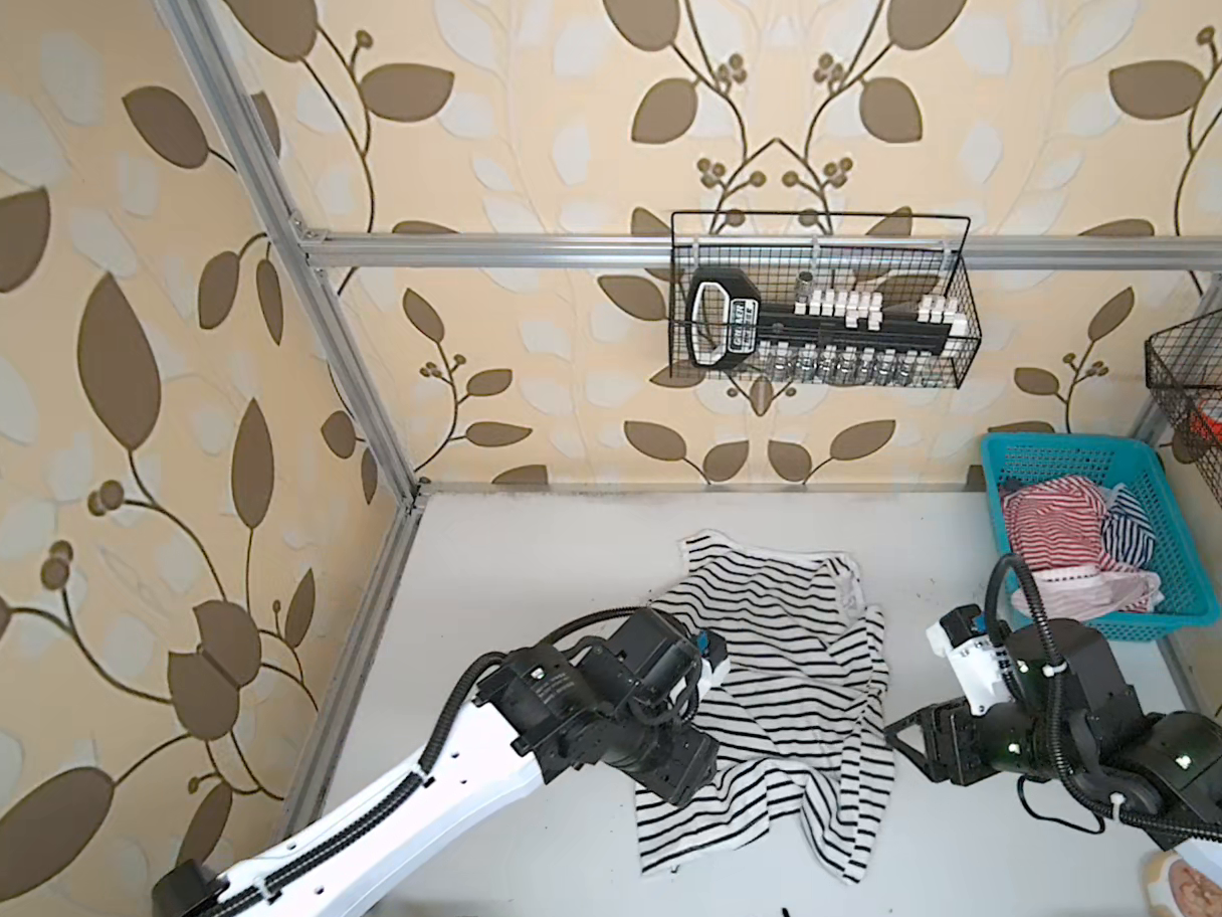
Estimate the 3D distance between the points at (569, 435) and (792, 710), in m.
0.566
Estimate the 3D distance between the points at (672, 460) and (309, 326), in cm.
54.7
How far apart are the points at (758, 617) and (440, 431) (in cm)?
58.9
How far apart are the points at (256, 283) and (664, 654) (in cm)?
72.5
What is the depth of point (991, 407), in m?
1.133
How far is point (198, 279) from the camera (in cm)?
78.7
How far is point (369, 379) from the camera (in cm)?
110.3
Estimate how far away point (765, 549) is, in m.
1.152
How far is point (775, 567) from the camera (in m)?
1.125
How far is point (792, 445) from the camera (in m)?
1.217
